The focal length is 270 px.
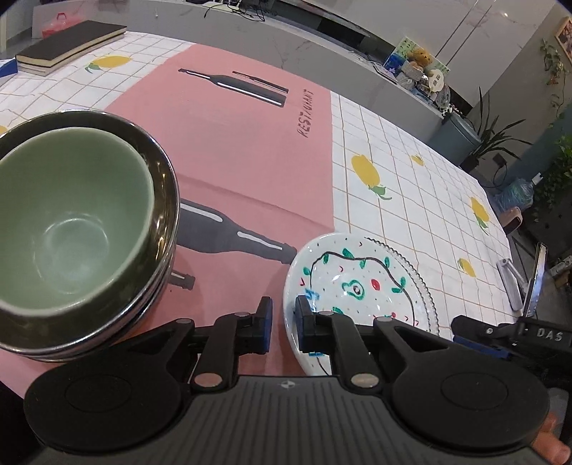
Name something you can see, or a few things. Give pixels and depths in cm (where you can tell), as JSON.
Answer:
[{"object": "green bowl", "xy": [68, 215], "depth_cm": 11.5}, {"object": "ribbed clear glass plate", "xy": [420, 283]}, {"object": "phone", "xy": [537, 280]}, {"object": "dark metal-rimmed bowl", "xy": [163, 200], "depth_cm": 10.6}, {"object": "lemon-check cloth", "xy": [411, 200], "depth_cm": 37.1}]

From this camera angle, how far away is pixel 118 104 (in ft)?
0.811

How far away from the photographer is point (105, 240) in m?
0.122

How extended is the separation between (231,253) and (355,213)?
156 mm

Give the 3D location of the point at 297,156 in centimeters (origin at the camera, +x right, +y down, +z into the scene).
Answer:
(1.3, -10.0, 31.1)

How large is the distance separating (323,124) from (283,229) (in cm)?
22.8

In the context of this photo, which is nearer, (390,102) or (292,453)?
(292,453)

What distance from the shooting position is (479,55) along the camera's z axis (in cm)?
109.1

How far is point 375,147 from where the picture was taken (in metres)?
0.413

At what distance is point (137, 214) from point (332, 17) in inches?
70.05

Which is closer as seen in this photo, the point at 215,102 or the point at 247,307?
the point at 247,307

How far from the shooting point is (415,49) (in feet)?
3.914

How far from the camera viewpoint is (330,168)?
327 millimetres

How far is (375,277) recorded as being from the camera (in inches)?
8.31

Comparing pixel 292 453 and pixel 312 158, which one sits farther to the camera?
pixel 312 158

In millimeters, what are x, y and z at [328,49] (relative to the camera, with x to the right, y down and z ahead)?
(225, -1022, 1161)

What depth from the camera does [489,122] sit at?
1390mm

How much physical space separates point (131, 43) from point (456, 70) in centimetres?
186.3
